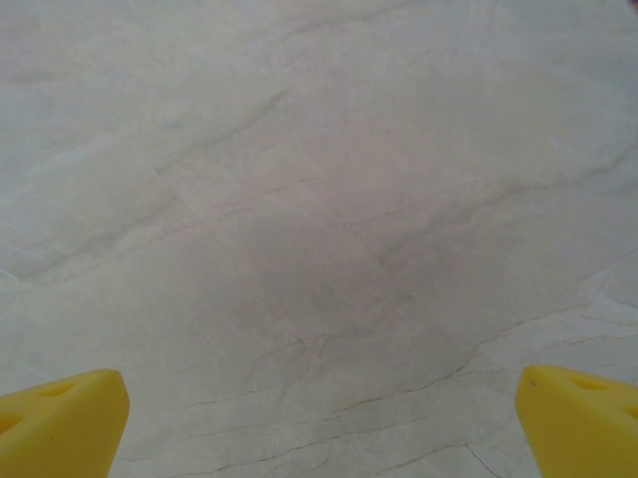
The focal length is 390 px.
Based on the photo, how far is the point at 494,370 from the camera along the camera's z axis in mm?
169

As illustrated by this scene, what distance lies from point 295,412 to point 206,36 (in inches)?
9.95

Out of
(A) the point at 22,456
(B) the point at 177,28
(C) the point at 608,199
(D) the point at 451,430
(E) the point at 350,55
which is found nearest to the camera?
(A) the point at 22,456

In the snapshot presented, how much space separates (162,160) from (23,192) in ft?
0.275

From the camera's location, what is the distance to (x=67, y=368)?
182 mm

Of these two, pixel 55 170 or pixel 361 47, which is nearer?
pixel 55 170

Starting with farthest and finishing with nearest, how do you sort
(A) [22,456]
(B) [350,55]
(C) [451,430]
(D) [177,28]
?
(D) [177,28] > (B) [350,55] > (C) [451,430] > (A) [22,456]

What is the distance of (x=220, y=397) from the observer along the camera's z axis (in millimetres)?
172

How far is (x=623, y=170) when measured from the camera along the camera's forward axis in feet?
0.678

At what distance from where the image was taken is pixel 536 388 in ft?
0.282

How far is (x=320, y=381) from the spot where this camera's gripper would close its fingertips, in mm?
84

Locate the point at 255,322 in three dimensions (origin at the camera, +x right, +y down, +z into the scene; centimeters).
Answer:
(-2.8, 3.9, 18.5)

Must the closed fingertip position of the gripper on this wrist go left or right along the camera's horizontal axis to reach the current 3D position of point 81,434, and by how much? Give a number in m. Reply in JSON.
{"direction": "left", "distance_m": 0.048}

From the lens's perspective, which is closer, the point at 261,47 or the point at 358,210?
the point at 358,210

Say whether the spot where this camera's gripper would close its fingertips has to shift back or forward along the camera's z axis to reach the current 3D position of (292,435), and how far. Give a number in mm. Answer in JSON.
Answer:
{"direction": "forward", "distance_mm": 71}

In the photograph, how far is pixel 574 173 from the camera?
0.208m

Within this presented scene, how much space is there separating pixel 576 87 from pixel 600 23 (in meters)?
0.062

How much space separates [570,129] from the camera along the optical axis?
0.220 metres

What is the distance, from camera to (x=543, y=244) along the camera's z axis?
0.630ft

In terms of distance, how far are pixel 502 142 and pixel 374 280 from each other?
0.365ft

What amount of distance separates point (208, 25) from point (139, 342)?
22.5 cm

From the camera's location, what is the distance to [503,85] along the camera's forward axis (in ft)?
0.779

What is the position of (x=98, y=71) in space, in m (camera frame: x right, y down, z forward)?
(-0.149, -0.117, 0.267)

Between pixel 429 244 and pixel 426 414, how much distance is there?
0.260 feet

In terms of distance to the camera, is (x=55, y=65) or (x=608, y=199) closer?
(x=608, y=199)

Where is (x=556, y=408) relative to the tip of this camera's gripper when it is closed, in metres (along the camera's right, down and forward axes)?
(0.048, -0.001, -0.014)

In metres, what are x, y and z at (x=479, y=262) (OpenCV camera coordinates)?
(0.081, 0.011, 0.191)
